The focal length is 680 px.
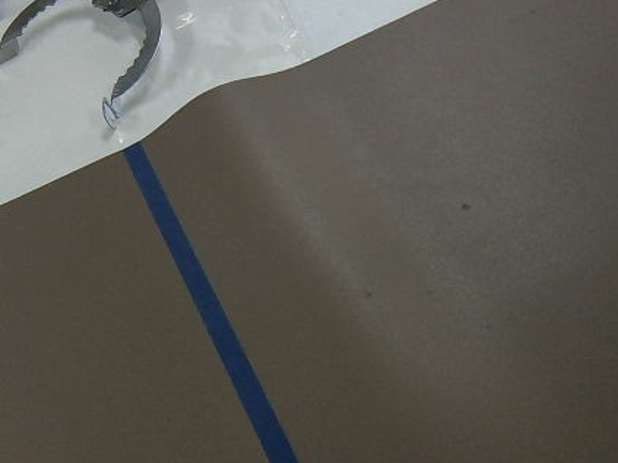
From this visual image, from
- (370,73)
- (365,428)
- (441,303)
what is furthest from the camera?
(370,73)

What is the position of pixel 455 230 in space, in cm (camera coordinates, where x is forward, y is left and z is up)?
(30.1, -6.3, 0.0)

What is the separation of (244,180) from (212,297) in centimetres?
6.2

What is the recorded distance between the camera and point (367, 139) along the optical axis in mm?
331

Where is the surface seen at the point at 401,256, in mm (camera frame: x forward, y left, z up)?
(296, -40, -11)

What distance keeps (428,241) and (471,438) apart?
86 mm

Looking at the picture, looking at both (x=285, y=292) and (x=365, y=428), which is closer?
(x=365, y=428)

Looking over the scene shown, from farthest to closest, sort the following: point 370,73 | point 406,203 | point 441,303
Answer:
point 370,73
point 406,203
point 441,303

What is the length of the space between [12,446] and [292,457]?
0.384ft

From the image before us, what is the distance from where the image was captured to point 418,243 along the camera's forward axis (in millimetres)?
299

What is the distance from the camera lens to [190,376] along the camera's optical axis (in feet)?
0.910

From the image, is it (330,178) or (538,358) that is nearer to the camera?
(538,358)

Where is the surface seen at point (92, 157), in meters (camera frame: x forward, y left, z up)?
(0.475, 0.152, 0.053)

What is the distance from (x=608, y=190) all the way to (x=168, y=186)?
0.199 metres

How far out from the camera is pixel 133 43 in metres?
0.526

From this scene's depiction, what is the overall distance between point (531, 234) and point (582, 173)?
0.040m

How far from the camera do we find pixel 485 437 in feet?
0.832

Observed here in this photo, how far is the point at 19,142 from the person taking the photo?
48.8 cm

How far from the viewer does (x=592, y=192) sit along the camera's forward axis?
0.304 m

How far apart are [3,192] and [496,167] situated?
13.14 inches

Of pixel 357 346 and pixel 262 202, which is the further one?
pixel 262 202

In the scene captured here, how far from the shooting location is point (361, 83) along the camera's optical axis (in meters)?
0.349

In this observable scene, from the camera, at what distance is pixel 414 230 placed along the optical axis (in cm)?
30.3
